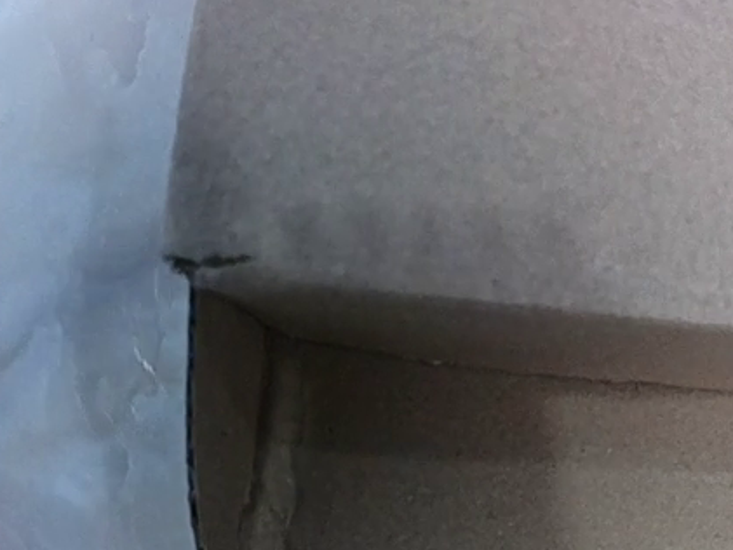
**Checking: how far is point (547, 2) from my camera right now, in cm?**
6.9 cm

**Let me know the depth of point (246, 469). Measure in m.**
0.089 m

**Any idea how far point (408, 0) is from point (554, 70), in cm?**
1.9 cm

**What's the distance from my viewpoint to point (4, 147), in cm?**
10.4 cm

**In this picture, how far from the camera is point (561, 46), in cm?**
6.8 cm

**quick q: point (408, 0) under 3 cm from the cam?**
No

